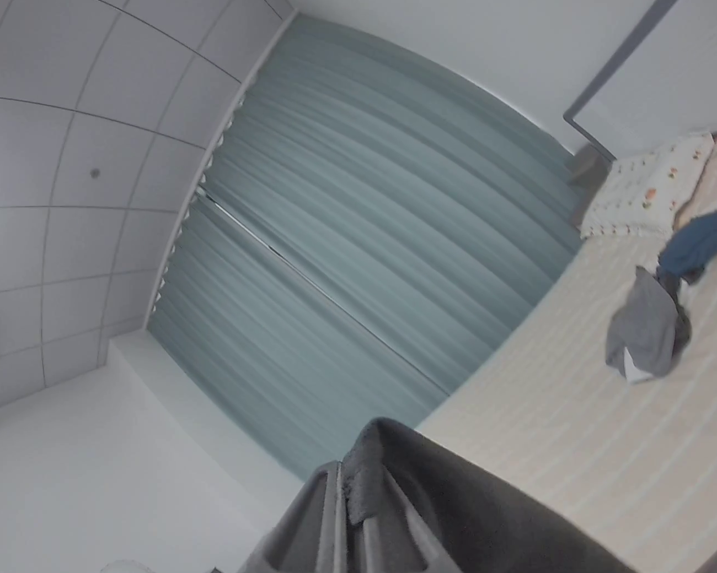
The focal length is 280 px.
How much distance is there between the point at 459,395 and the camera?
1403 millimetres

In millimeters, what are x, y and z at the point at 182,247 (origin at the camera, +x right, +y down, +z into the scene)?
(-1608, -386, 2348)

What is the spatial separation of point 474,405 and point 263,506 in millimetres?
1988

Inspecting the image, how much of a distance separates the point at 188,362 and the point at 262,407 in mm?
947

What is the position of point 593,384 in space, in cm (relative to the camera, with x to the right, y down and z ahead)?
(63.6, 24.6, 61.4)

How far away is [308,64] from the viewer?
1824 millimetres

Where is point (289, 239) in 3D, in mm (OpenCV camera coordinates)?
(-488, -338, 2009)

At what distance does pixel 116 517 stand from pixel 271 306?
2.145 metres

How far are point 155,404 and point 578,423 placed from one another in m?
2.956

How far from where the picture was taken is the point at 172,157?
1.835 metres

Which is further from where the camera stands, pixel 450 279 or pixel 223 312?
pixel 223 312

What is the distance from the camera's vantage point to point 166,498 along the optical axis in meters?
1.690

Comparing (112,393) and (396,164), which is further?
(112,393)

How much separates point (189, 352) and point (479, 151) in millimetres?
2940

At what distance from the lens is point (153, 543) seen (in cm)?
131.9

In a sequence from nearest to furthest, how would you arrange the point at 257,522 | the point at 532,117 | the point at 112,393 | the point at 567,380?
1. the point at 567,380
2. the point at 532,117
3. the point at 257,522
4. the point at 112,393

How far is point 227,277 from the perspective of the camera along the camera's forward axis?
7.270ft

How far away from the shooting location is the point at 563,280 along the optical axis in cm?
120.8

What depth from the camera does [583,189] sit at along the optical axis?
1486 mm

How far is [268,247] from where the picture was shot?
2.069m

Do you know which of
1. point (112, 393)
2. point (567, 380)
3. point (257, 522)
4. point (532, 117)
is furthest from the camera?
point (112, 393)

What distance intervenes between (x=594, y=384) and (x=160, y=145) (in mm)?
2639

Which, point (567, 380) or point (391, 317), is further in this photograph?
point (391, 317)
